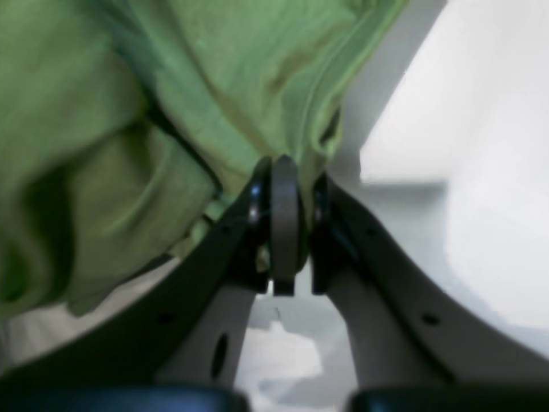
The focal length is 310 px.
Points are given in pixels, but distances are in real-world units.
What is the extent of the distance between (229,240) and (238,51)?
79mm

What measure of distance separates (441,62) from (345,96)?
0.038 m

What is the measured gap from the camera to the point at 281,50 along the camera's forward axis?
0.114m

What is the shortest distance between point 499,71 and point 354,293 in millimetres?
102

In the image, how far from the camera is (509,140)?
115 mm

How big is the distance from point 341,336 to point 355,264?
110 mm

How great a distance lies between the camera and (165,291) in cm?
6.6

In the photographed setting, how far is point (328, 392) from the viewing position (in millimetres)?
179

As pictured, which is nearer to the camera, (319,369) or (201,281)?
(201,281)

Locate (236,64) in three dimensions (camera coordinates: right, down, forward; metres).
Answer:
(-0.014, -0.054, 0.121)

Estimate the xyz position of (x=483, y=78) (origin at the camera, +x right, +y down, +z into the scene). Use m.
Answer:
(0.079, -0.048, 0.113)

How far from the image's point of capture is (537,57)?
105mm

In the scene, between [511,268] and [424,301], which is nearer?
[424,301]

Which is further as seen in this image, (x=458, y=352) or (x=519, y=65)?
(x=519, y=65)

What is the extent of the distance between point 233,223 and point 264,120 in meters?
0.049

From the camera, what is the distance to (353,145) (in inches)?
5.38

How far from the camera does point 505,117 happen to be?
0.373 feet

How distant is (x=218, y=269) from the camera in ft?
0.231

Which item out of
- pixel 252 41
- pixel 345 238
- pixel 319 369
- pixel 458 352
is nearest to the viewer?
pixel 458 352

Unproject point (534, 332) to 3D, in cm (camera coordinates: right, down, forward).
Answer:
(11.6, 5.6, 13.0)

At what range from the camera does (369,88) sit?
12.8 cm

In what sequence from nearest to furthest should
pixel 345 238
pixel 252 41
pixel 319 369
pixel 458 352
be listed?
pixel 458 352, pixel 345 238, pixel 252 41, pixel 319 369

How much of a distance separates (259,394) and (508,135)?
7.64 inches
